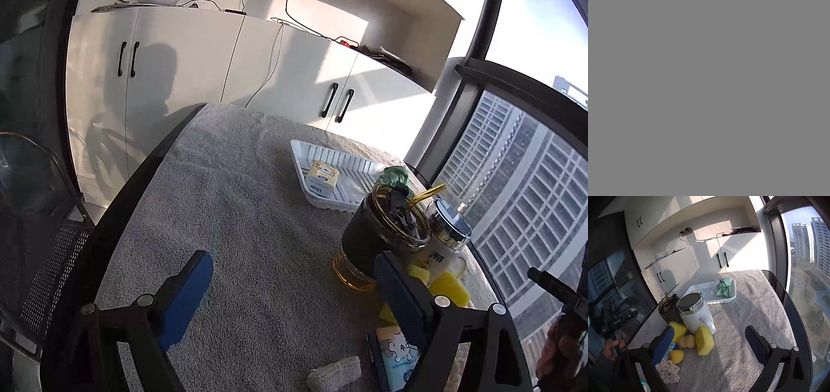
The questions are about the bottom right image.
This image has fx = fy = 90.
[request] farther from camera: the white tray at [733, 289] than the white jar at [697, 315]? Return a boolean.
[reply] True
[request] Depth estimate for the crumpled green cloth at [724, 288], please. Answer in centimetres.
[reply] 40.8 centimetres
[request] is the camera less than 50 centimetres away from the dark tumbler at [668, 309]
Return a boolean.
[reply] True
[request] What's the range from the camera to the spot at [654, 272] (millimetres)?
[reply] 978 millimetres
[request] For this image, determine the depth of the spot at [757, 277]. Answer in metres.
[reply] 0.492 metres
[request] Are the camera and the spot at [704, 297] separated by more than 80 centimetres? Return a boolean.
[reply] False
